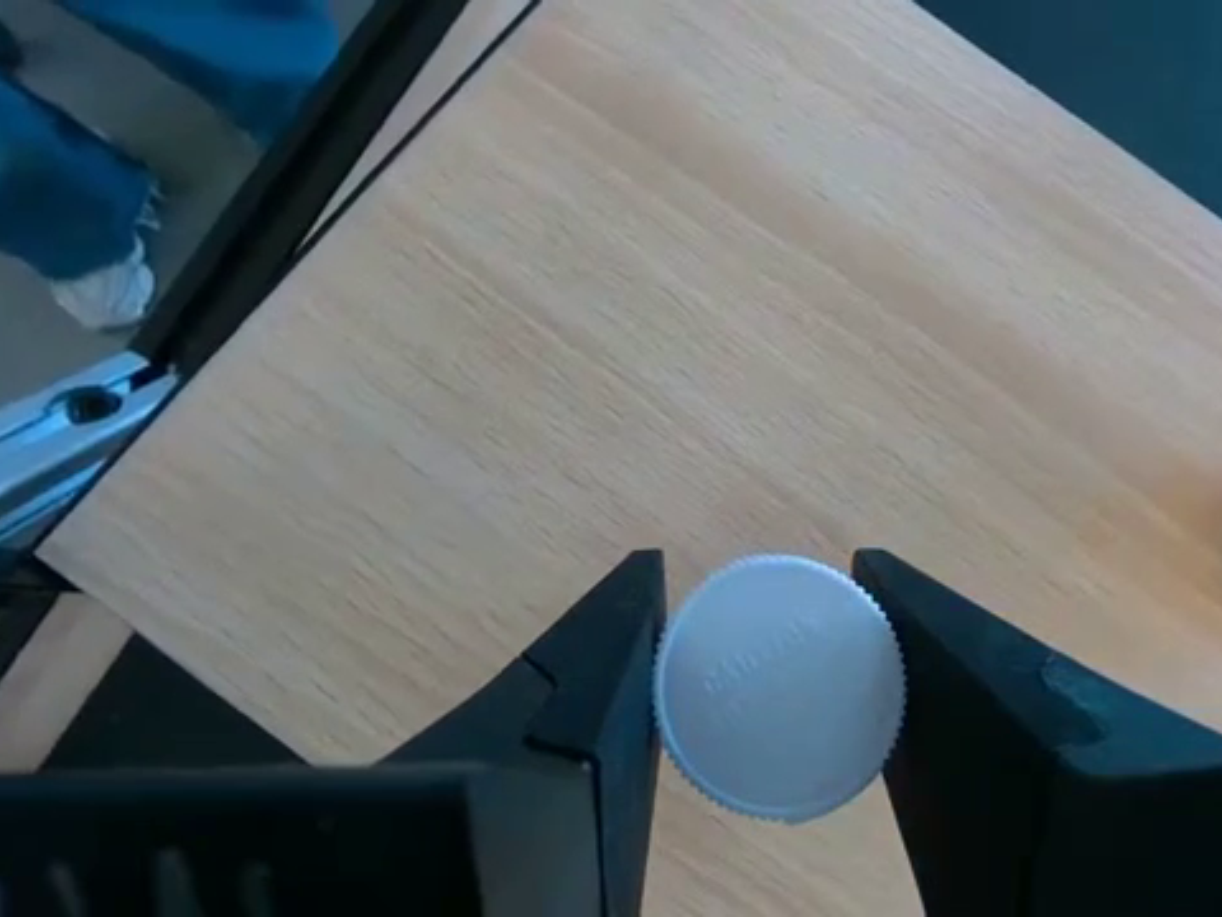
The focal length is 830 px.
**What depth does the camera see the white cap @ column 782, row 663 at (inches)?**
about 3.4 inches

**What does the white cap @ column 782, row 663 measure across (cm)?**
about 2.5 centimeters

